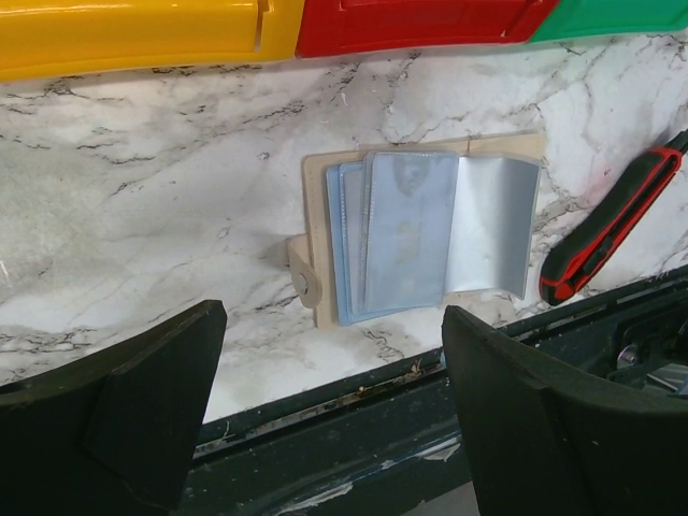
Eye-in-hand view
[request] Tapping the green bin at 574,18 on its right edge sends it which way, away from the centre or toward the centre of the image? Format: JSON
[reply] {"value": "toward the centre"}
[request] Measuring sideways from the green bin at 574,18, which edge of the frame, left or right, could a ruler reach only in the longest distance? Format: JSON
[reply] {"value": "left"}
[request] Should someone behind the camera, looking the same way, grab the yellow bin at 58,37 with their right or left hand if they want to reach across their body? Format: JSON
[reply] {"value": "right"}
